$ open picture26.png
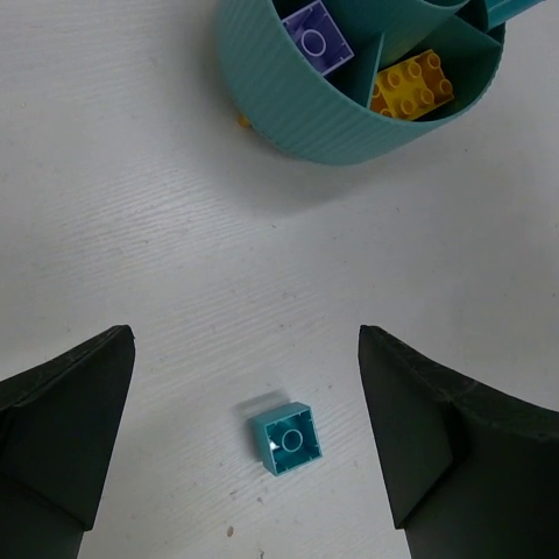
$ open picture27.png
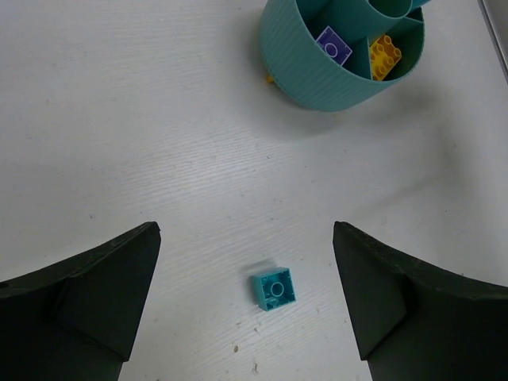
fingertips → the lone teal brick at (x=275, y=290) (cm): 16.3
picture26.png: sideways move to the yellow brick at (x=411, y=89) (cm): right: 9.1
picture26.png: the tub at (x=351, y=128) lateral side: right
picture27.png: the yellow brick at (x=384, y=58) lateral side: right
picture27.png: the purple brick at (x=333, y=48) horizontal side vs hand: right
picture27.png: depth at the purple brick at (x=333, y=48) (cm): 27.3
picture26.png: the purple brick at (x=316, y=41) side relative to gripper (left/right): right
